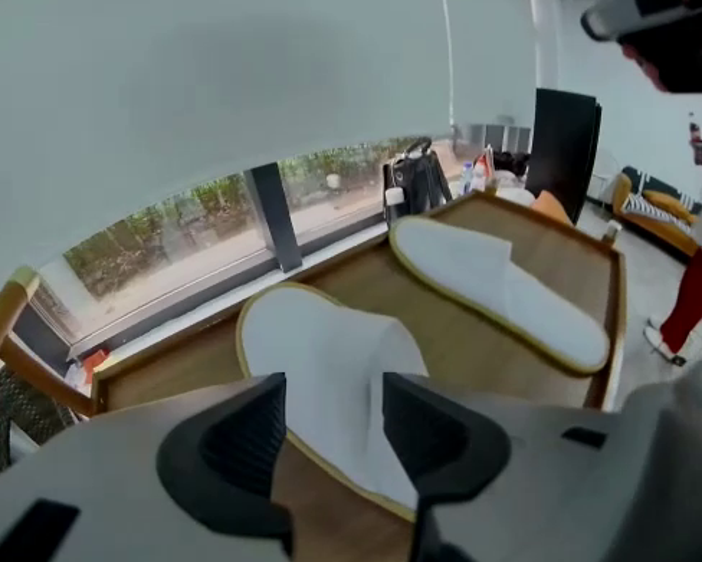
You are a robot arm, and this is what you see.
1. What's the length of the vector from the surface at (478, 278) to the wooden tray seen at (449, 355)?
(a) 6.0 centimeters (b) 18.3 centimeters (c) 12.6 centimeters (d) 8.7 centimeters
d
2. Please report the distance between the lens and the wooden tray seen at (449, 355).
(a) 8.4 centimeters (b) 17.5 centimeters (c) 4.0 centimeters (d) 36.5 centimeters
b
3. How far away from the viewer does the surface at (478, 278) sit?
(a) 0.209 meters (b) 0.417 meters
a
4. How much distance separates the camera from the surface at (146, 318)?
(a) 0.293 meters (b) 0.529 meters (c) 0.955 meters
b
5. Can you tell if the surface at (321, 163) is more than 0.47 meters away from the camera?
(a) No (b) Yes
b
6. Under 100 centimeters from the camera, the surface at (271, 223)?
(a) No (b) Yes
b
